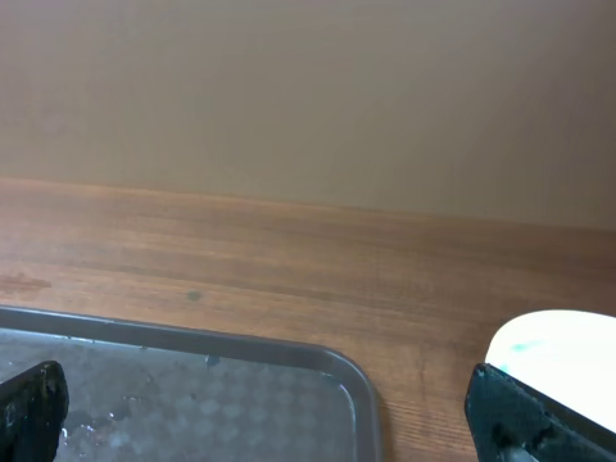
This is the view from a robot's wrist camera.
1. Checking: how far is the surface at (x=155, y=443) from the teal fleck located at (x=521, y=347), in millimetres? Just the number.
294
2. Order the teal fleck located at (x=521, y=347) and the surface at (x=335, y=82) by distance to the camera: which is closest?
teal fleck located at (x=521, y=347)
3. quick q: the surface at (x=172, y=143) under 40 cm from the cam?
nope
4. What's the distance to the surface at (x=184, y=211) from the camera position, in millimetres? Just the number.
575
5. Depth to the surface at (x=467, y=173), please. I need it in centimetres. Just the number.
59.4
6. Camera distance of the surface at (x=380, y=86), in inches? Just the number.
21.5
